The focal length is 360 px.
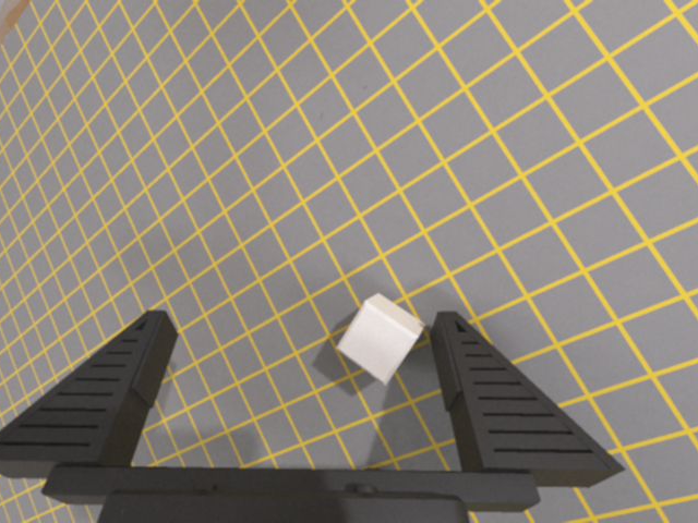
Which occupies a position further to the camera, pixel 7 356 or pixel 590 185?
pixel 7 356

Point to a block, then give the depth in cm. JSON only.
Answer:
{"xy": [380, 337], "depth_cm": 11.2}

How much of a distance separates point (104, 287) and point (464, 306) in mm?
175

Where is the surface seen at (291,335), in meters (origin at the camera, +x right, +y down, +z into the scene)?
(-0.024, 0.030, 0.144)

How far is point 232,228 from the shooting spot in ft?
0.493

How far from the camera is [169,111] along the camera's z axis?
0.517ft

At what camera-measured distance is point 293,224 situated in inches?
5.55

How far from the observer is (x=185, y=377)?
0.536 ft

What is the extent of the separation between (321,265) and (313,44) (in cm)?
8.3

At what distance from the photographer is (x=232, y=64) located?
0.478 ft

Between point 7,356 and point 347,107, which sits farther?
point 7,356

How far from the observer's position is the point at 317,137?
0.445ft

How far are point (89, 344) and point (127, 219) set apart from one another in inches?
2.90

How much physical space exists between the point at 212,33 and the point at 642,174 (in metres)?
0.163

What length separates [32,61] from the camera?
7.35 inches

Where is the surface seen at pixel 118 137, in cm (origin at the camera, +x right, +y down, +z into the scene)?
(-11.4, -6.1, 16.9)

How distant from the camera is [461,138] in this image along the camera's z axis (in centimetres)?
12.0
